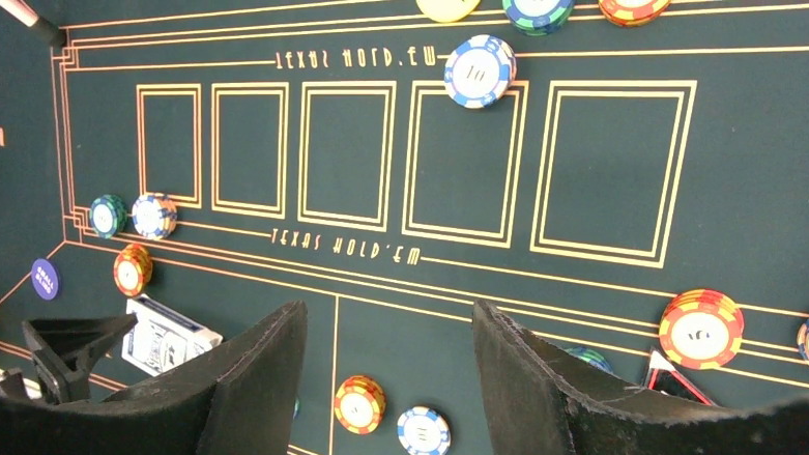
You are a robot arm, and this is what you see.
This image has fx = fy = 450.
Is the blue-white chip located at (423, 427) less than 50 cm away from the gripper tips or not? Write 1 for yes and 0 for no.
1
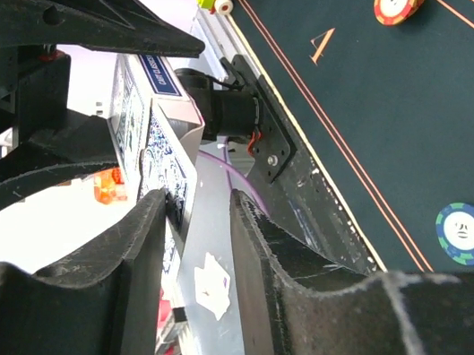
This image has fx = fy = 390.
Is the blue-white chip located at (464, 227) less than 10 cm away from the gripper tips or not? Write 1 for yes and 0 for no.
0
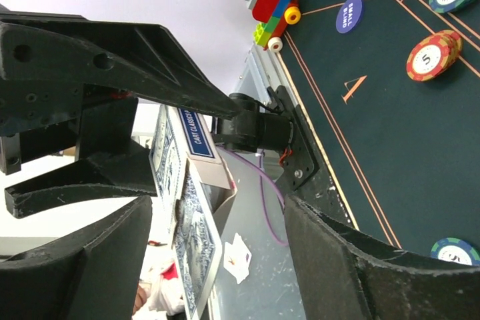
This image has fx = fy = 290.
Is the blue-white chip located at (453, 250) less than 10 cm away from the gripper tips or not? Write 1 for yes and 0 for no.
0
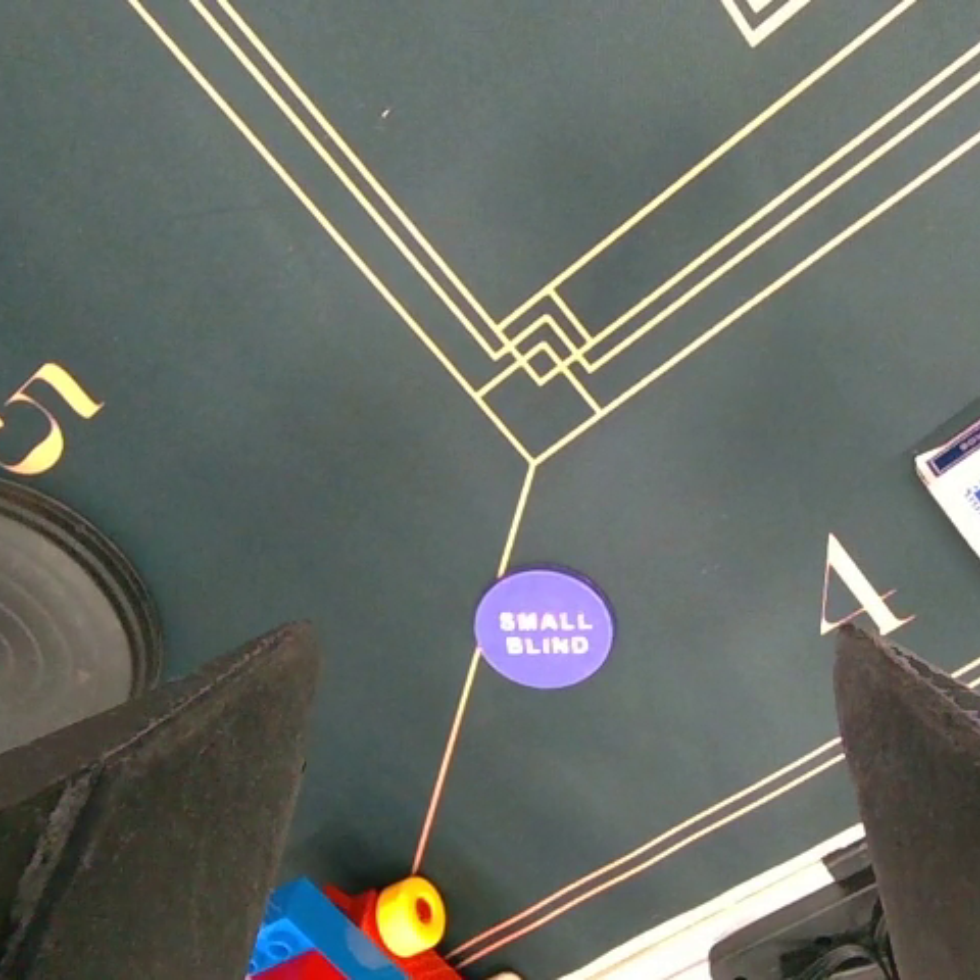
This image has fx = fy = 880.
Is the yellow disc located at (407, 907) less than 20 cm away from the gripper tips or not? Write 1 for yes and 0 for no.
0
